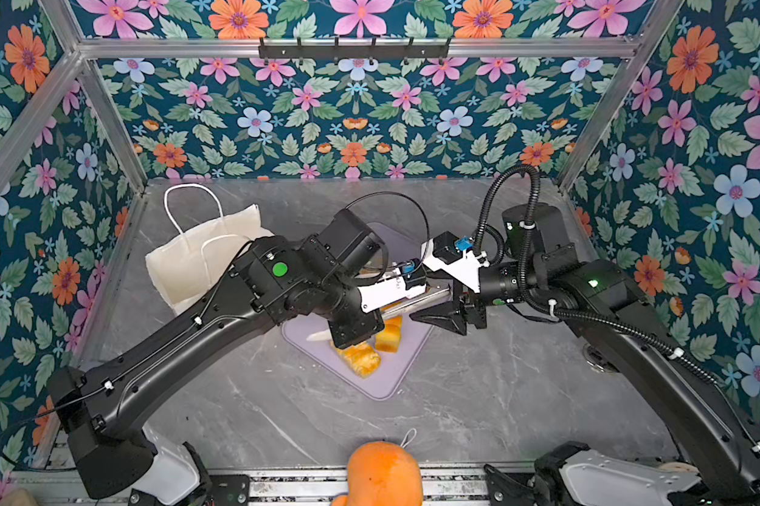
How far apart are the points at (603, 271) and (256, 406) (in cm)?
65.0
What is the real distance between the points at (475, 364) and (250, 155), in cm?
75.8
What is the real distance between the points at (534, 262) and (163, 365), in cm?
43.2
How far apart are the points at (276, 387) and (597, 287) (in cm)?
62.0
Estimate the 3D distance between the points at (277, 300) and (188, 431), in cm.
55.6
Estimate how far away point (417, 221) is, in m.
1.149
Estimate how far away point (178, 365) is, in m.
0.418
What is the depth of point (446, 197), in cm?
121.2
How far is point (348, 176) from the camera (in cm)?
126.7
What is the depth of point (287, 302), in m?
0.445
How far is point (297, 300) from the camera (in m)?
0.455
